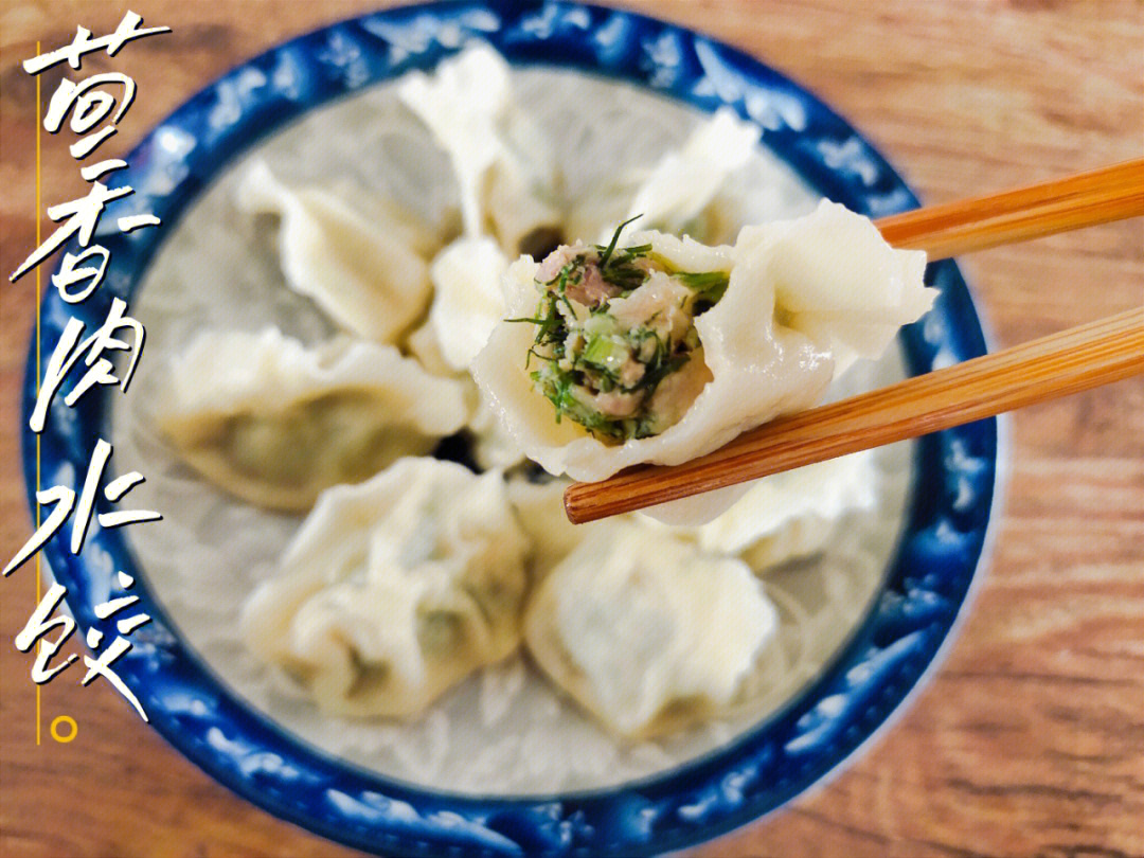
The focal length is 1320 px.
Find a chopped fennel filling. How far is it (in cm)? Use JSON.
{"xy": [619, 337], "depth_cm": 15.6}
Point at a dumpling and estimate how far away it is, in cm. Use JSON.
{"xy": [689, 341], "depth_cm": 16.4}
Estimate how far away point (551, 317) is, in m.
0.164
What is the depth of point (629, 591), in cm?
24.4
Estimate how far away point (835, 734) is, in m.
0.221
